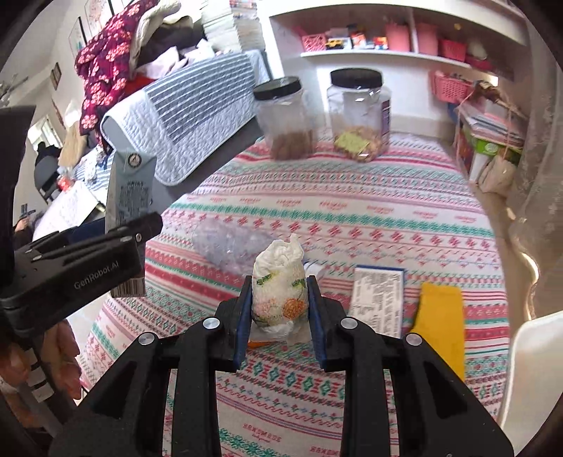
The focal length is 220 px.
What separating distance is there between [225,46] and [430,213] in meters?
0.961

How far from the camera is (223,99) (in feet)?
2.137

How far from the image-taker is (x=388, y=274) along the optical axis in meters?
0.204

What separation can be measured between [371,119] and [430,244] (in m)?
0.225

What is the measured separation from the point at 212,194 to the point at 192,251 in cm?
14.3

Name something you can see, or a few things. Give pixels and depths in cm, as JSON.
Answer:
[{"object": "bench", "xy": [352, 218], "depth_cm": 29.0}, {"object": "small printed box", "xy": [378, 299], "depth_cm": 19.0}, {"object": "flat yellow packet", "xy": [440, 316], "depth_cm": 16.0}]

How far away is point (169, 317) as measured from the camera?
244 millimetres

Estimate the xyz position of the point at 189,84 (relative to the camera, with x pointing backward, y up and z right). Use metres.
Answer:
(-0.513, 0.445, -0.286)

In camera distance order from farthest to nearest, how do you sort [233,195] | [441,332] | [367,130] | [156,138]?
[156,138] → [233,195] → [367,130] → [441,332]

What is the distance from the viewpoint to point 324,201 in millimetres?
322

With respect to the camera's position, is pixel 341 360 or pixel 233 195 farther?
pixel 233 195

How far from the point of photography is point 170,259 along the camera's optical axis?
12.46 inches

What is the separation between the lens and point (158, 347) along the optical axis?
0.197 feet

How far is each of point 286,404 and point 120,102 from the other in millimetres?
702

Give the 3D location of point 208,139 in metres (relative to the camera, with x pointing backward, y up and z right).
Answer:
(-0.650, 0.301, -0.244)

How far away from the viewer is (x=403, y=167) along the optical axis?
0.332m

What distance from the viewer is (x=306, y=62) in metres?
0.739
